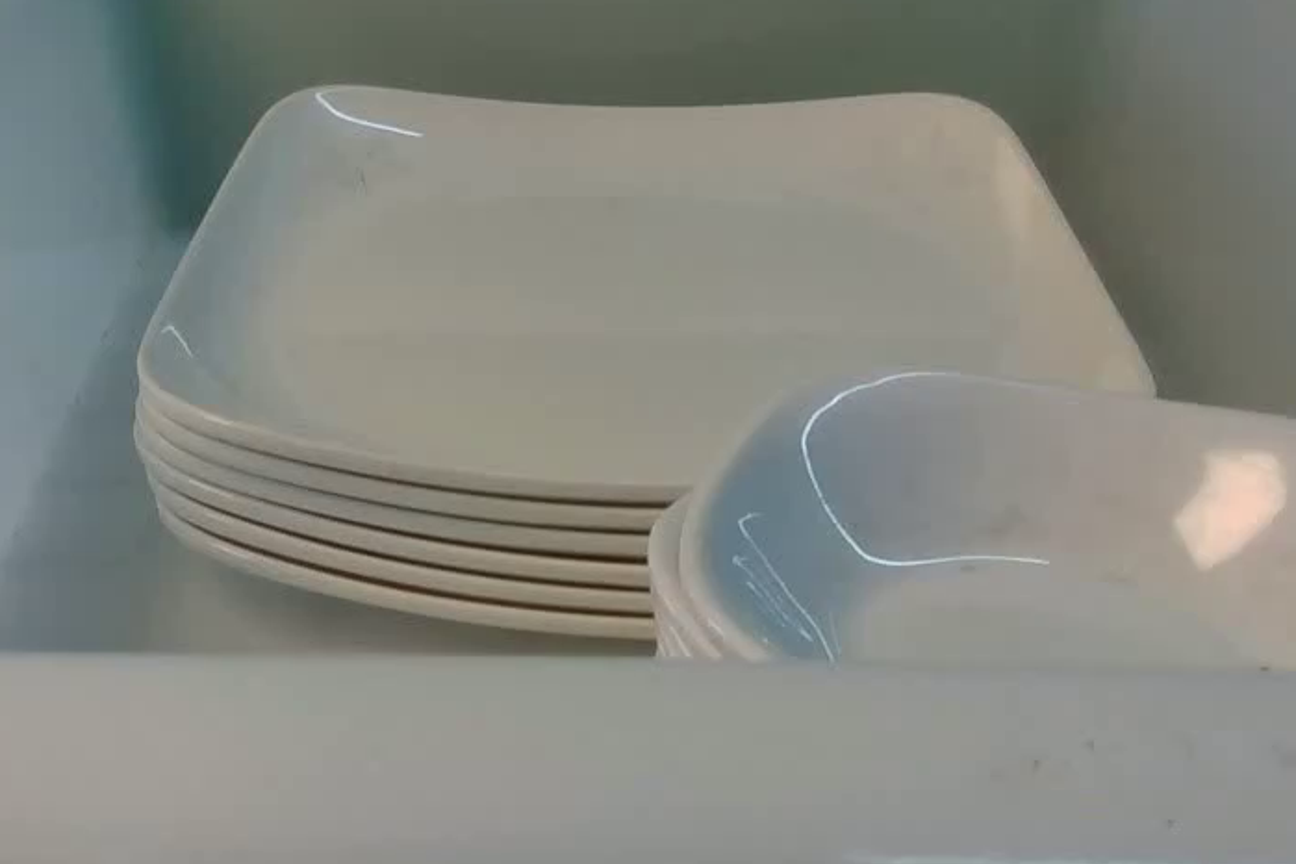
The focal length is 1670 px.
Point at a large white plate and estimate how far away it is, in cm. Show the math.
Location: (507, 295)
Edge pixels: (168, 291), (1110, 303)
Span in pixels = √((1110 - 168)² + (303 - 291)²) = 942 px
Actual span ≈ 24.0 cm
Distance = focal length · actual span / span in pixels = 1670 · 24.0 / 942 = 42.5 cm
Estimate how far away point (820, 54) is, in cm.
55.7
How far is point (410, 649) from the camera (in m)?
0.387
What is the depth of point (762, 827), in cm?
12.9
